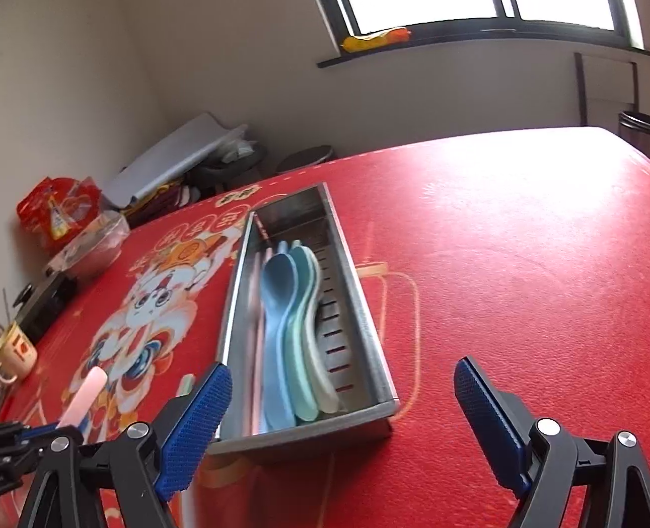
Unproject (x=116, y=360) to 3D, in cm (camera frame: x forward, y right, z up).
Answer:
(28.9, -24.3, -10.6)

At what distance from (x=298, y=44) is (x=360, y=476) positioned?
129.9cm

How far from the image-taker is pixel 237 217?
1.565 feet

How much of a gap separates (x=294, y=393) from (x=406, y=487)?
8.2 cm

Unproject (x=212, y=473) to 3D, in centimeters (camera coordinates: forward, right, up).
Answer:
(15.4, -7.3, -13.0)

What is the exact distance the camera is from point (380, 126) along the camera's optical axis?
1135 millimetres

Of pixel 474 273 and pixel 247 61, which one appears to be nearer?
pixel 474 273

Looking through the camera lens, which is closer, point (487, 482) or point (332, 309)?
point (487, 482)

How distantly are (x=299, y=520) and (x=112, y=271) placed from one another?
2.036ft

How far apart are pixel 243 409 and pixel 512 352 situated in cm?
16.3

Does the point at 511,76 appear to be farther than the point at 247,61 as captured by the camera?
No

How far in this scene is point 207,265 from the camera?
15.02 inches

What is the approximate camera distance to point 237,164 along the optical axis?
106.1 centimetres

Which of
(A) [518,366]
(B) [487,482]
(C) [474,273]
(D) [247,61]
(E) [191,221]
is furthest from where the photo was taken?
(D) [247,61]

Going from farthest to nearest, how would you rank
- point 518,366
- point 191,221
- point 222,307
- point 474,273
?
point 191,221 > point 222,307 > point 474,273 > point 518,366

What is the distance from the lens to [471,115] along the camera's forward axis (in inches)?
40.00

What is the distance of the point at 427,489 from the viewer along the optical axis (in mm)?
114

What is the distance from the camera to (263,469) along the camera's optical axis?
0.489 ft

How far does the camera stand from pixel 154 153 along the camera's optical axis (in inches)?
40.93

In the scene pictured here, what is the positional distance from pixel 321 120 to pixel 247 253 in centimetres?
105.2

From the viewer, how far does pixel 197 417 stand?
0.273 ft

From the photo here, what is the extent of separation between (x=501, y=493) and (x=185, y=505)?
0.182m

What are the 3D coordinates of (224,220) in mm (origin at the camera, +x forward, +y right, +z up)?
(490, -164, 72)
